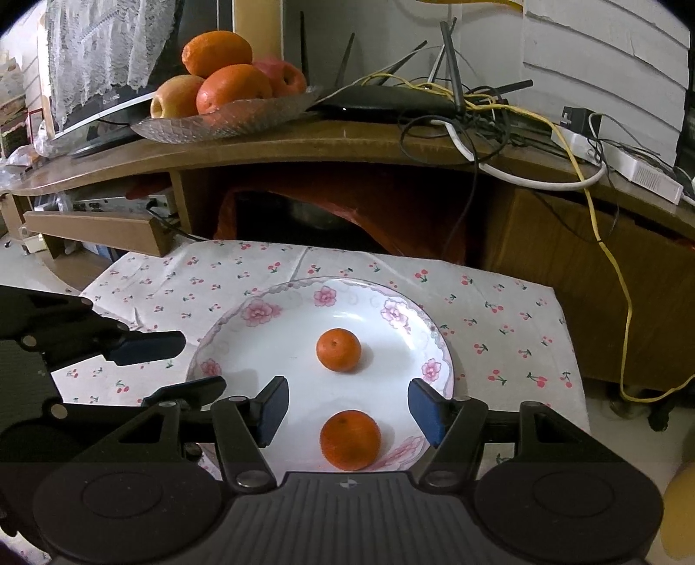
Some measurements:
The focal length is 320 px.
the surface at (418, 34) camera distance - 17.7 inches
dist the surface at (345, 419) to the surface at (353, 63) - 26.1 inches
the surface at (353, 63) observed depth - 20.7 inches
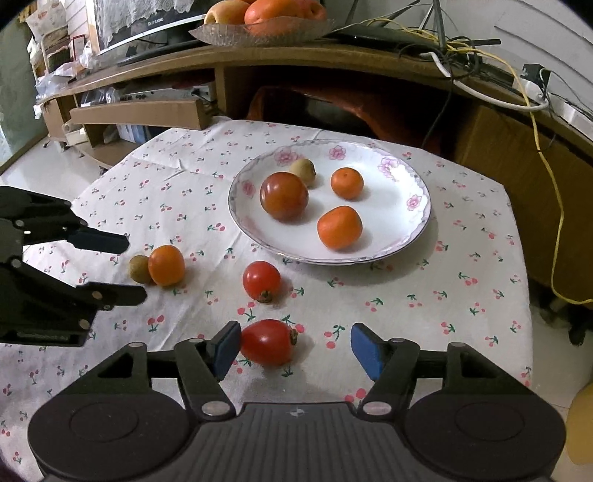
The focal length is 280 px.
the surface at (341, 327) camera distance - 7.3 inches
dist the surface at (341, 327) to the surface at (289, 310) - 1.5 inches
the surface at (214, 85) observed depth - 15.8 inches
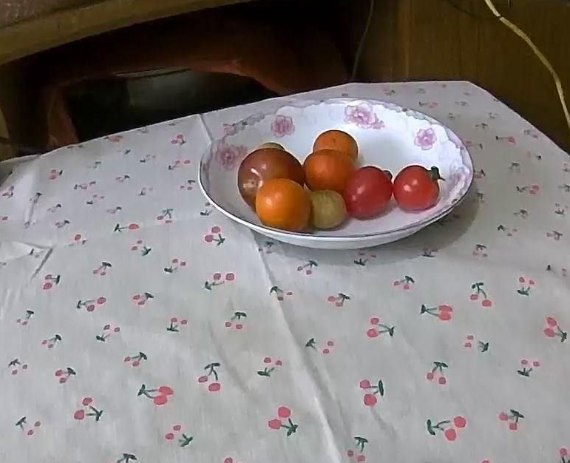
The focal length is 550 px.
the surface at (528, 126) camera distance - 18.0 inches
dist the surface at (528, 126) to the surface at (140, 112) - 15.5 inches
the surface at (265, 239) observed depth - 13.7 inches
